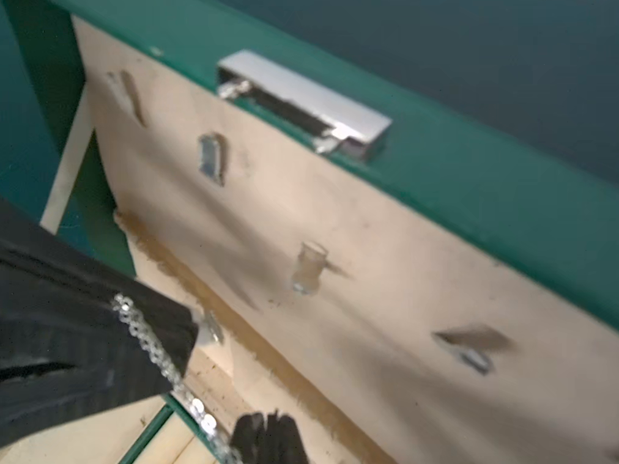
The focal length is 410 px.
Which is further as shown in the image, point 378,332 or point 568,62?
point 568,62

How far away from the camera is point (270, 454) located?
0.084m

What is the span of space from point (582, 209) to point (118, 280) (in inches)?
3.50

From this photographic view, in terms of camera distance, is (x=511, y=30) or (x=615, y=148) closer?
(x=615, y=148)

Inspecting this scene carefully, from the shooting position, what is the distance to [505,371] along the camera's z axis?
98 millimetres

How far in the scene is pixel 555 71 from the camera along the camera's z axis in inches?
13.90

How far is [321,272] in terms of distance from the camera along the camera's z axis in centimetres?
12.1

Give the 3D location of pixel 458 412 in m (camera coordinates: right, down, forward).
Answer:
(0.037, 0.043, 0.115)

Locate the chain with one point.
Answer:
(191,402)

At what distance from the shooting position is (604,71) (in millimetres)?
352

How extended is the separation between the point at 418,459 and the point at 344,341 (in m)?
0.044

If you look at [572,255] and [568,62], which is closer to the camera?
[572,255]

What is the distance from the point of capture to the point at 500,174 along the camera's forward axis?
7.1 centimetres

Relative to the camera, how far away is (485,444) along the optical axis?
0.379 feet

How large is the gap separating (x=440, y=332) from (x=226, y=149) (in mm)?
70

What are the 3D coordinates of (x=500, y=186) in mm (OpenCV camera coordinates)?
(29, -7, 70)

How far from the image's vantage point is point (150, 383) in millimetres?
97

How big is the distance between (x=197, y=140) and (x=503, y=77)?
313 mm
